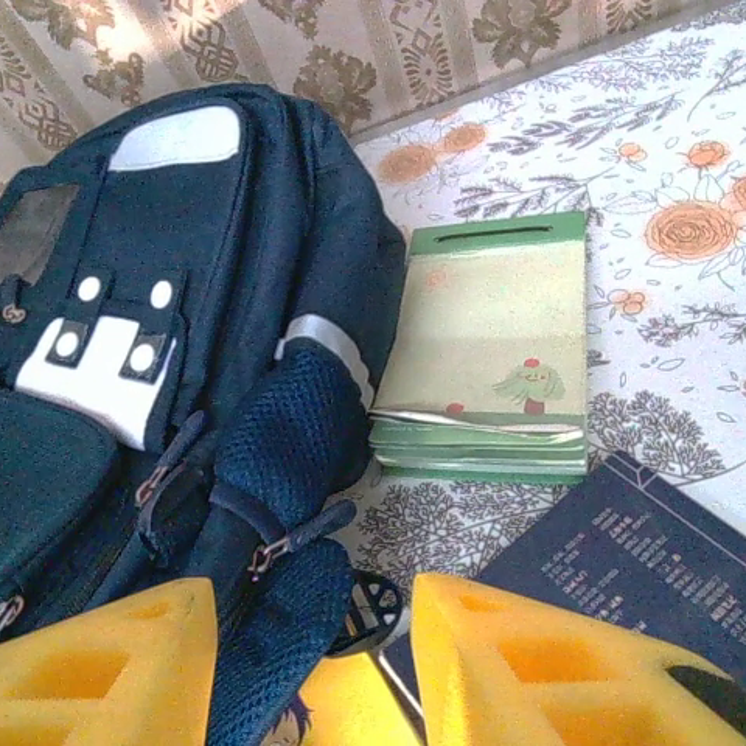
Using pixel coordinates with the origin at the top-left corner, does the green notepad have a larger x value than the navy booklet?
No.
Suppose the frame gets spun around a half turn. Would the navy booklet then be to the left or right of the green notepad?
Left.
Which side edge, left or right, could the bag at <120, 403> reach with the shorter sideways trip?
Left.
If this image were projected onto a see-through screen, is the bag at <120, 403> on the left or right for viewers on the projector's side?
Left.
